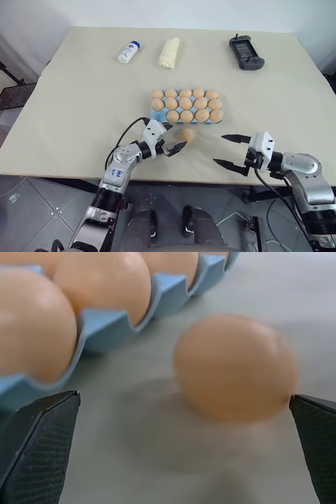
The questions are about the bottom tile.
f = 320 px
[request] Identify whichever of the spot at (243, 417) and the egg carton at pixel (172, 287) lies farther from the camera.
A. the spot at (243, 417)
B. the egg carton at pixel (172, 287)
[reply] B.
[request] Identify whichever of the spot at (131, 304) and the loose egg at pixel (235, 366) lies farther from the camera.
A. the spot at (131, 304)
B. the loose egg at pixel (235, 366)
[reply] A.
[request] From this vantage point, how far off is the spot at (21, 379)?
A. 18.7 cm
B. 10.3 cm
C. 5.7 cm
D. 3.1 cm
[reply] B.
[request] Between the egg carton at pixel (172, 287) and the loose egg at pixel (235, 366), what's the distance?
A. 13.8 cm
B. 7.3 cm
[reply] B.
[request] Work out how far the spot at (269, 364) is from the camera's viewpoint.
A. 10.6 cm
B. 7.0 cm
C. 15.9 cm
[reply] A.
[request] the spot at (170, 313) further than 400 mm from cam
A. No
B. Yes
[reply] A.
